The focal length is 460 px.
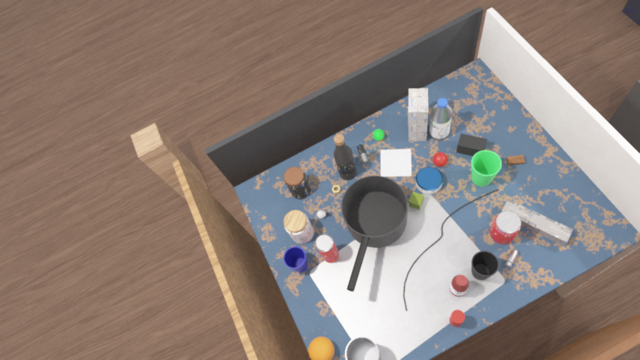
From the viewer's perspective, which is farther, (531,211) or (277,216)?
(277,216)

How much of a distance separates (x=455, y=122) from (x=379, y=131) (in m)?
0.26

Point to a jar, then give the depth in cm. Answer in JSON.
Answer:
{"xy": [297, 183], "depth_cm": 145.9}

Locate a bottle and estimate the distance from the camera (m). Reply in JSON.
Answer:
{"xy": [459, 285], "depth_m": 1.250}

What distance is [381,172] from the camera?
1.55 m

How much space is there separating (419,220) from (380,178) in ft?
0.61

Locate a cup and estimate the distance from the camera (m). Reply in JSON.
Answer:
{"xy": [485, 166], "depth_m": 1.471}

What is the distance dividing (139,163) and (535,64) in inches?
87.91

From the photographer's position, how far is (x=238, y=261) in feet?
4.85

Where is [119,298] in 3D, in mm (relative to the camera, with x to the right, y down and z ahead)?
(-1054, 626, 2424)

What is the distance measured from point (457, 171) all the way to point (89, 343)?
2022 millimetres

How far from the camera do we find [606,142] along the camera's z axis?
4.169ft

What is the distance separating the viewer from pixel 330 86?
59.62 inches

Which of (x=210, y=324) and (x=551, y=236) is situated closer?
(x=551, y=236)

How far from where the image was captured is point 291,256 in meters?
1.44

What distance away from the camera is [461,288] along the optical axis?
1267 mm

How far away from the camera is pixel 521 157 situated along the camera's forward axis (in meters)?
1.48

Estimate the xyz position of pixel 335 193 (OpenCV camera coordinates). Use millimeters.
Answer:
(52, 47, 1547)

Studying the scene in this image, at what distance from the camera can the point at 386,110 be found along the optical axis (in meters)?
1.65

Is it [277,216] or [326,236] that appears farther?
[277,216]
